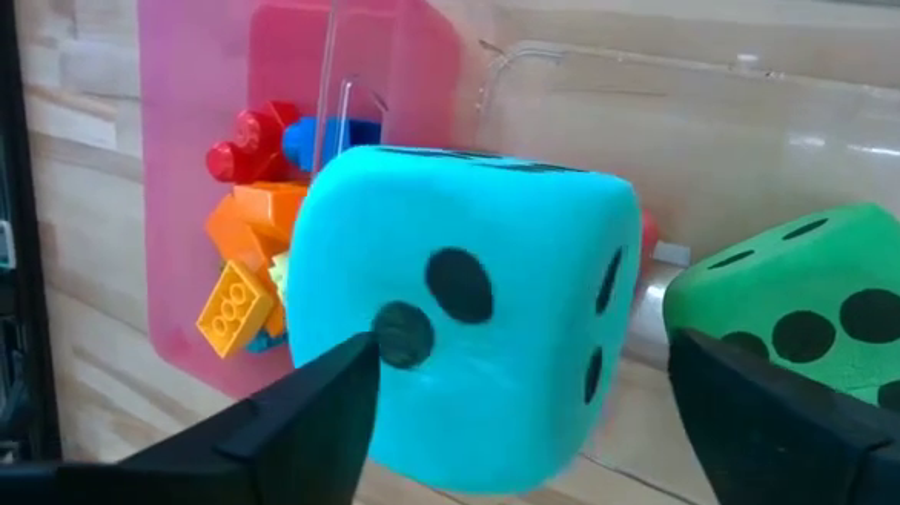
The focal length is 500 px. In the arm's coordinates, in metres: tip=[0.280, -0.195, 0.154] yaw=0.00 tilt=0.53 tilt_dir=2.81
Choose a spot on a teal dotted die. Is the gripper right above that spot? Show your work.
Teal dotted die: pixel (466, 250)
Spot straight below the gripper: (537, 360)
Offset right in the image ~ -0.015 m
Offset up in the image ~ 0.024 m
Image right, in the arm's axes = (cos(yaw), sin(yaw)) = (cos(0.00), sin(0.00)) = (1.000, 0.000)
Image up, in the arm's axes = (-sin(yaw), cos(yaw)) = (0.000, 1.000)
Move = offset right * image right + offset up * image up = -0.015 * (1.000, 0.000) + 0.024 * (0.000, 1.000) = (-0.015, 0.024) m
Goal = tip + move = (0.280, -0.195) + (-0.015, 0.024) = (0.265, -0.171) m
Length of the move = sqrt((-0.015)**2 + 0.024**2) = 0.028 m
Lined up (within 0.02 m)? 0.028 >= 0.02, so no
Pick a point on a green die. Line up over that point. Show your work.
Green die: pixel (827, 297)
Spot straight below the gripper: (537, 360)
Offset right in the image ~ 0.059 m
Offset up in the image ~ 0.004 m
Image right, in the arm's axes = (cos(yaw), sin(yaw)) = (cos(0.00), sin(0.00)) = (1.000, 0.000)
Image up, in the arm's axes = (-sin(yaw), cos(yaw)) = (0.000, 1.000)
Move = offset right * image right + offset up * image up = 0.059 * (1.000, 0.000) + 0.004 * (0.000, 1.000) = (0.059, 0.004) m
Goal = tip + move = (0.280, -0.195) + (0.059, 0.004) = (0.339, -0.191) m
Length of the move = sqrt(0.059**2 + 0.004**2) = 0.059 m
Lined up before moving (within 0.02 m)? 0.059 >= 0.02, so no
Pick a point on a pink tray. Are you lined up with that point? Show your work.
Pink tray: pixel (231, 51)
Spot straight below the gripper: (537, 360)
Offset right in the image ~ -0.292 m
Offset up in the image ~ 0.123 m
Image right, in the arm's axes = (cos(yaw), sin(yaw)) = (cos(0.00), sin(0.00)) = (1.000, 0.000)
Image up, in the arm's axes = (-sin(yaw), cos(yaw)) = (0.000, 1.000)
Move = offset right * image right + offset up * image up = -0.292 * (1.000, 0.000) + 0.123 * (0.000, 1.000) = (-0.292, 0.123) m
Goal = tip + move = (0.280, -0.195) + (-0.292, 0.123) = (-0.012, -0.072) m
Length of the move = sqrt((-0.292)**2 + 0.123**2) = 0.317 m
Lined up (within 0.02 m)? 0.317 >= 0.02, so no
